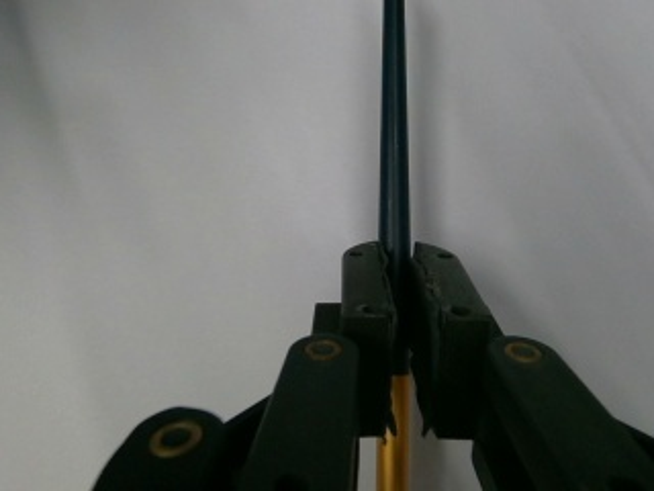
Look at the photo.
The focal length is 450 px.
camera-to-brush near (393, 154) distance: 10 cm
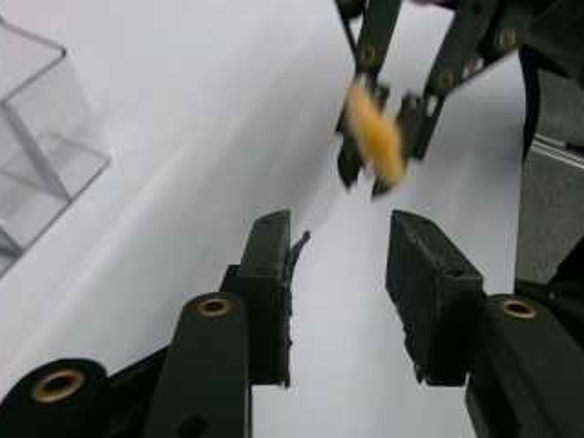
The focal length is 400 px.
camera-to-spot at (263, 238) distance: 9 cm
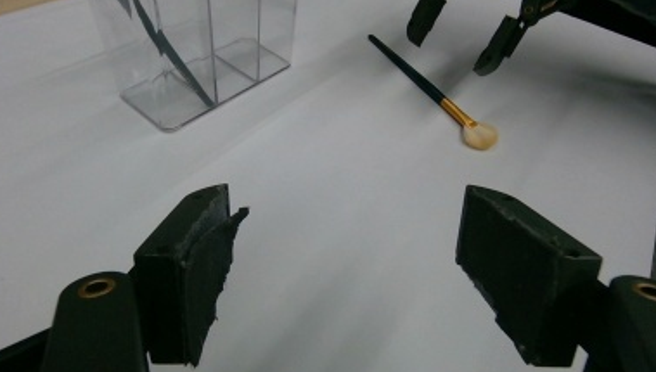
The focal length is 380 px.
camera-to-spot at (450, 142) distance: 29 cm
